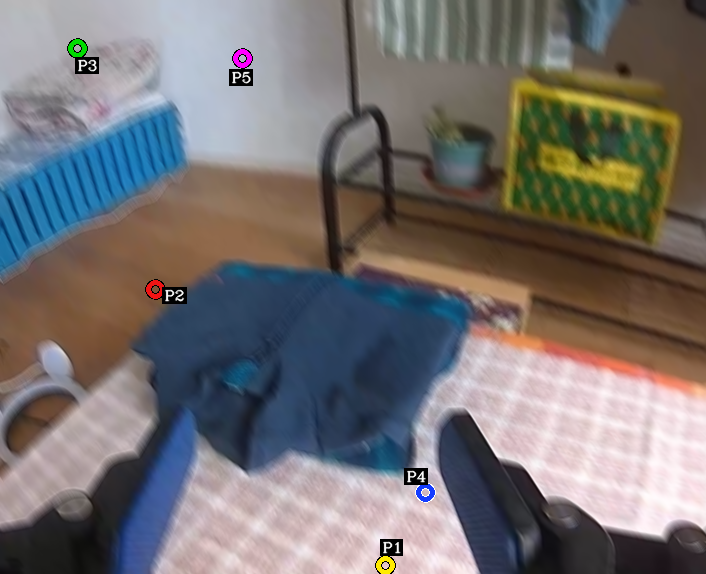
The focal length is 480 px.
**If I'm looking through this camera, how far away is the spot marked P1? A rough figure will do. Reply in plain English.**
The spot marked P1 sits about 0.3 metres away.

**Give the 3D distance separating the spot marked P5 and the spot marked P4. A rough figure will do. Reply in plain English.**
1.6 metres or so.

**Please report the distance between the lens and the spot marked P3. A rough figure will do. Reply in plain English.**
1.8 metres.

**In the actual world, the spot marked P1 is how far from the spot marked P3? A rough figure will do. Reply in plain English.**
~2.4 metres

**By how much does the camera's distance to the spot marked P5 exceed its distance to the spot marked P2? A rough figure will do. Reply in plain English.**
I'd say 0.3 metres.

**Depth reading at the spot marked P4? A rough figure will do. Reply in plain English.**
I'd estimate 0.4 metres.

